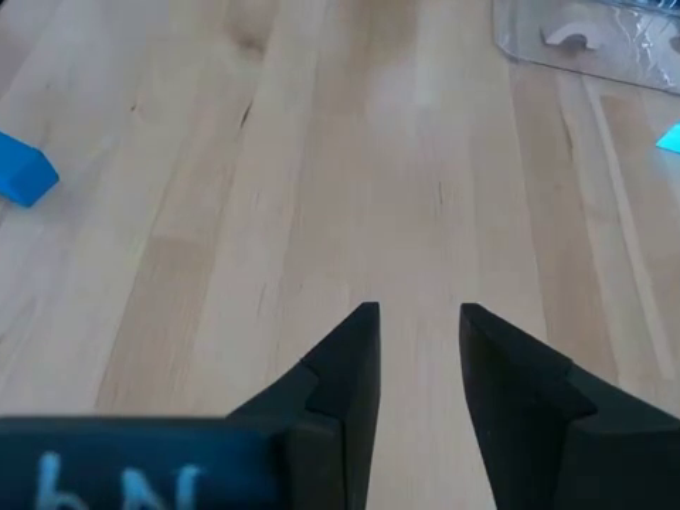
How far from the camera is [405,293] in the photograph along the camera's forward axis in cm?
31.6

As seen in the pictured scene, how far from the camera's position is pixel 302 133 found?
0.383m

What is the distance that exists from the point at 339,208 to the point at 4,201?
233 millimetres

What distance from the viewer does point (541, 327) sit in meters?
0.311

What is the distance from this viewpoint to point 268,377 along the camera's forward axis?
0.919ft

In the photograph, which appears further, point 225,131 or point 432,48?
point 432,48

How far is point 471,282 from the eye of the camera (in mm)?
324

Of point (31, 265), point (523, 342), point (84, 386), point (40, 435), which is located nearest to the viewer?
point (40, 435)

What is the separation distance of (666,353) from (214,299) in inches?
12.59

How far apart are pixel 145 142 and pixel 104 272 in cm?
11.6

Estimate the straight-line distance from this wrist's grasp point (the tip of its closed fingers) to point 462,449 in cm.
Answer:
19.5

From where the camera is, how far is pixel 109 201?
334mm

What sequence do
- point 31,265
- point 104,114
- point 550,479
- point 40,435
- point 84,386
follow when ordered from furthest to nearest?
1. point 104,114
2. point 31,265
3. point 84,386
4. point 550,479
5. point 40,435

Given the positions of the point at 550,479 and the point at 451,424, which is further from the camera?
the point at 451,424

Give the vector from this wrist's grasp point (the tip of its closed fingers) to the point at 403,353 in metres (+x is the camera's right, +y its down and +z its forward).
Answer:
(0.023, 0.046, 0.185)

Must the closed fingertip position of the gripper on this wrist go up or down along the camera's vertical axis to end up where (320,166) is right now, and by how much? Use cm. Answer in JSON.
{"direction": "up", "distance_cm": 9.0}

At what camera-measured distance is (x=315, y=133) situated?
38.4 cm

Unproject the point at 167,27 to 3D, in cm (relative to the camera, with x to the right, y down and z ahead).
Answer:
(-16.3, -21.6, 43.9)

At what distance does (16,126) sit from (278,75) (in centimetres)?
21.1

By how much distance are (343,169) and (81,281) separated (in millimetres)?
201

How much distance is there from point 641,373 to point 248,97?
0.377 meters

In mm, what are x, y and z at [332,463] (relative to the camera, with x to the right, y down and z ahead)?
(-1, 25, 53)

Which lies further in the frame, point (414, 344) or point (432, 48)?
point (432, 48)

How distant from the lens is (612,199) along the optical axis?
37.8cm

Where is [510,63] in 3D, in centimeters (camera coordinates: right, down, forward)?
(17.9, -20.1, 46.0)

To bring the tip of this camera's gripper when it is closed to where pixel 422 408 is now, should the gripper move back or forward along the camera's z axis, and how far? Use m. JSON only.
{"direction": "forward", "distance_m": 0.169}

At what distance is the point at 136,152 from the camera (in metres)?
0.359
